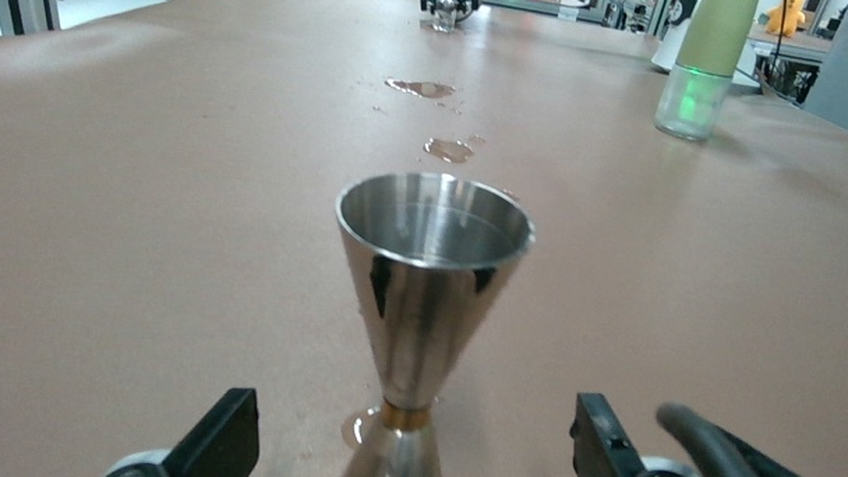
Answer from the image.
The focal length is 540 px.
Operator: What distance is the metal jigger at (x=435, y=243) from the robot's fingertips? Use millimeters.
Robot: 57mm.
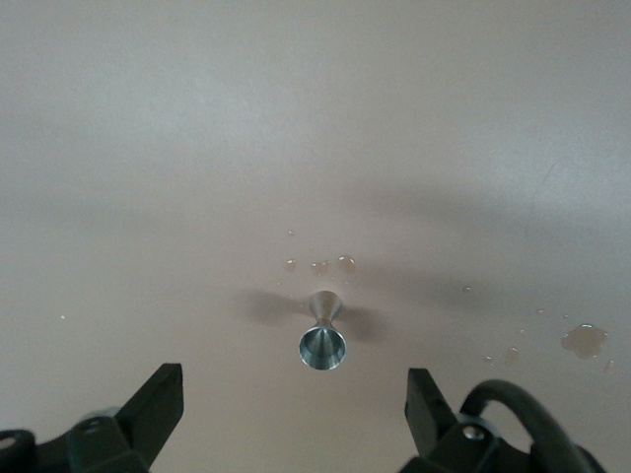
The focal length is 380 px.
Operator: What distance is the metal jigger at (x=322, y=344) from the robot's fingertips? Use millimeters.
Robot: 234mm.
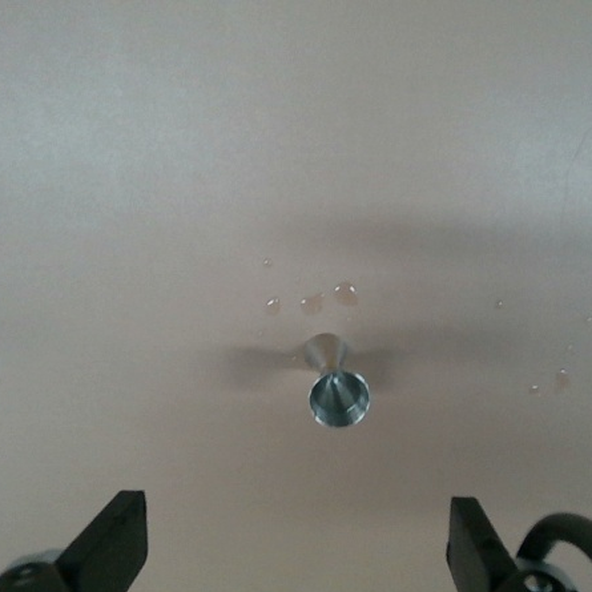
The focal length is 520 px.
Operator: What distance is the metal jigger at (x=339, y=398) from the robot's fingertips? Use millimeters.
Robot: 244mm.
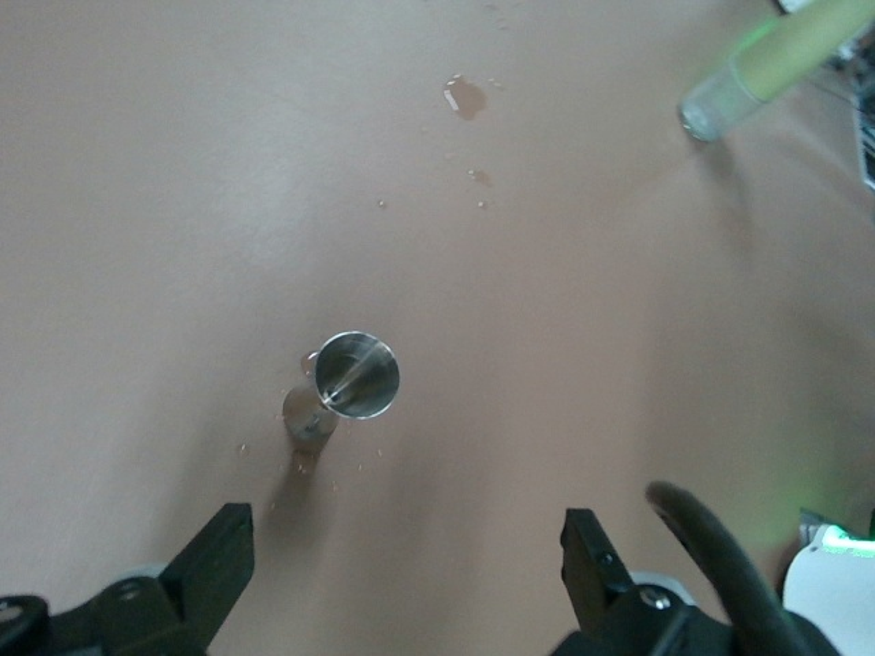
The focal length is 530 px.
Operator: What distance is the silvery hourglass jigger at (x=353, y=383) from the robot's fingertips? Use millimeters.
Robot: 141mm.
